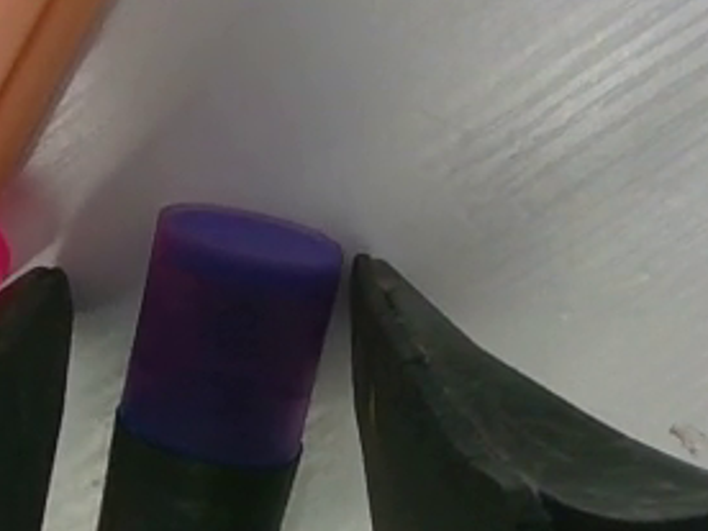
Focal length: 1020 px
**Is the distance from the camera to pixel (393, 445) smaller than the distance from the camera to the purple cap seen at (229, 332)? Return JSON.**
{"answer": true}

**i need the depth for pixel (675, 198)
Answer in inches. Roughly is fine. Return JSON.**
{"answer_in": 6}

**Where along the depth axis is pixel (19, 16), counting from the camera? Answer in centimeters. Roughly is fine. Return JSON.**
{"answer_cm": 12}

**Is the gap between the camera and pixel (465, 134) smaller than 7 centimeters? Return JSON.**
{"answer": false}

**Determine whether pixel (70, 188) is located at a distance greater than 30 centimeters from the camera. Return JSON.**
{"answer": false}

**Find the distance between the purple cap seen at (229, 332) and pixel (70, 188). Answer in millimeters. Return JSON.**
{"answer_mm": 31}

